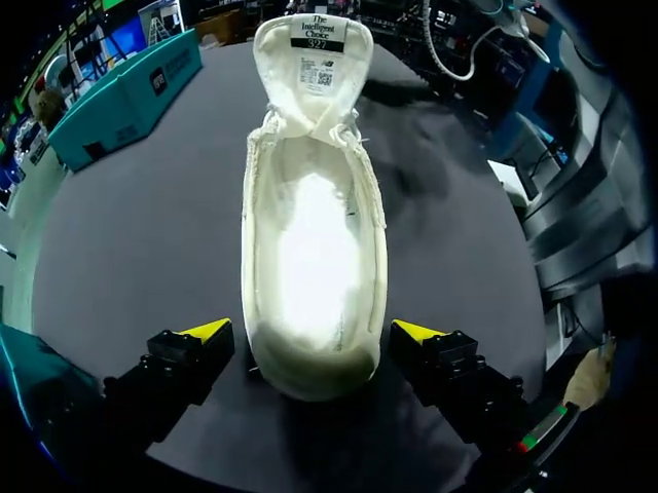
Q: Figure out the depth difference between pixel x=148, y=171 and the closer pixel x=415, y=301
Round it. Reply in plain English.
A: Looks like 4 centimetres.
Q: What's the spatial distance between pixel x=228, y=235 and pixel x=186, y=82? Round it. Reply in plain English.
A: 49 centimetres
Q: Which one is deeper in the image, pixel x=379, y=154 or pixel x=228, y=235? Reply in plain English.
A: My answer is pixel x=379, y=154.
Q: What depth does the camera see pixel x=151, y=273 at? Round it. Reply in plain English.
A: Close to 18 centimetres.
